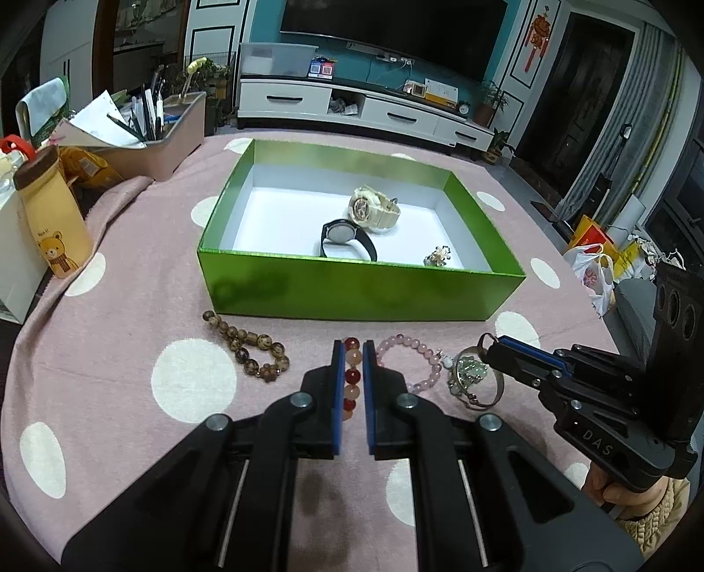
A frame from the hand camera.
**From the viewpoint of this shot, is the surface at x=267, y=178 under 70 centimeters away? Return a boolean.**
True

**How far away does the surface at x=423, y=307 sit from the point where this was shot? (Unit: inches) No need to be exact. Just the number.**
9

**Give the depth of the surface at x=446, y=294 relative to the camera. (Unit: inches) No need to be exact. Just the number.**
9

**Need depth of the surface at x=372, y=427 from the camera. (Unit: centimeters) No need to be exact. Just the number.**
7

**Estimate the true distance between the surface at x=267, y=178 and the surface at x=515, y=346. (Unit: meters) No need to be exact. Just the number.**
0.33

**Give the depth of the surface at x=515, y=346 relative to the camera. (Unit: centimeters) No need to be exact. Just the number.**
15

